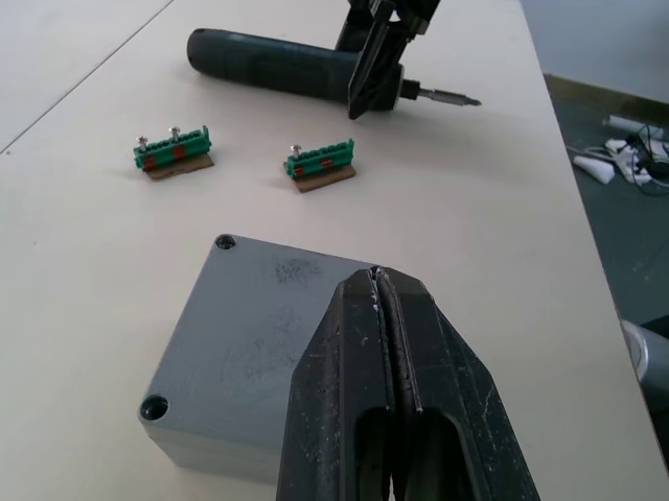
direct distance point 315,375–the lid near 262,346 (centimeters): 7
direct distance point 179,458–point 217,389 (centimeters): 5
direct distance point 376,378–point 277,286 (centimeters): 9
direct distance point 82,116–point 267,189 (centimeters): 15
